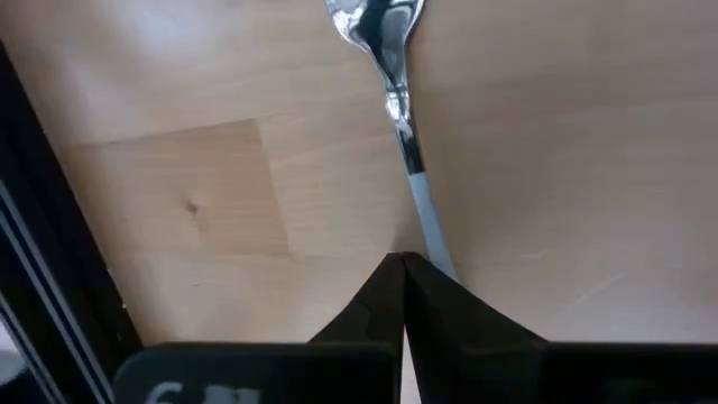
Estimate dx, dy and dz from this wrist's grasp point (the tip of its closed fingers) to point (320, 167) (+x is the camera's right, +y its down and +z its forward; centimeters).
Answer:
(-2.3, -3.1, 0.5)

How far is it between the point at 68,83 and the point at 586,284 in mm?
198

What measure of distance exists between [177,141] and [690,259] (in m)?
0.162

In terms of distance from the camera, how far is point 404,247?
0.368 ft

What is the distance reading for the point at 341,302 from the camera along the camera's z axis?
0.130 meters

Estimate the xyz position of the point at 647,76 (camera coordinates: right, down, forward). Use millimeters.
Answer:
(63, -28, 79)

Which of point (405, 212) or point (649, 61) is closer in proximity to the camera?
point (649, 61)

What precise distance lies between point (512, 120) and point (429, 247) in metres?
0.042

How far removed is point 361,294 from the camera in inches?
2.99

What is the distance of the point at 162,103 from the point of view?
5.16 inches

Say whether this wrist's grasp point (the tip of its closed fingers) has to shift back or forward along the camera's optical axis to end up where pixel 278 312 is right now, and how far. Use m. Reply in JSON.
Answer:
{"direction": "forward", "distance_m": 0.038}

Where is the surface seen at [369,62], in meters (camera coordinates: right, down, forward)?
(0.002, -0.038, 0.096)

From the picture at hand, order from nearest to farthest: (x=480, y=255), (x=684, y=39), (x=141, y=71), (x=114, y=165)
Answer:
(x=684, y=39)
(x=480, y=255)
(x=141, y=71)
(x=114, y=165)

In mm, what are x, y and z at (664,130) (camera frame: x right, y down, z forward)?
(69, -17, 82)

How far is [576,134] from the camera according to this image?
8.8 cm

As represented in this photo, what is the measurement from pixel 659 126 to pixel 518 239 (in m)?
0.041

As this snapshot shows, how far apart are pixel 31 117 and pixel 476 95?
0.603 feet

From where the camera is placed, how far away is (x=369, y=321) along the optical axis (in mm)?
64

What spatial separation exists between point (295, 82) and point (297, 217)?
4.4 centimetres

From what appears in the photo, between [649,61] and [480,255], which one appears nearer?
[649,61]

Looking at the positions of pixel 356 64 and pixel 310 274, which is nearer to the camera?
pixel 356 64

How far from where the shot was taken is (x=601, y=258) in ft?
0.317

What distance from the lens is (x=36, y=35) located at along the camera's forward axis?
0.463 ft

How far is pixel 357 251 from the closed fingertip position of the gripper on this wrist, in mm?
16

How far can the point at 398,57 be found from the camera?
9.0cm

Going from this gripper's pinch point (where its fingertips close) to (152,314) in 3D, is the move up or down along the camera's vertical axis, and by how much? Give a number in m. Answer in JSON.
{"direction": "down", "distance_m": 0.036}

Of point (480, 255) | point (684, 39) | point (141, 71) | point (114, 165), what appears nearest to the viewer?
point (684, 39)
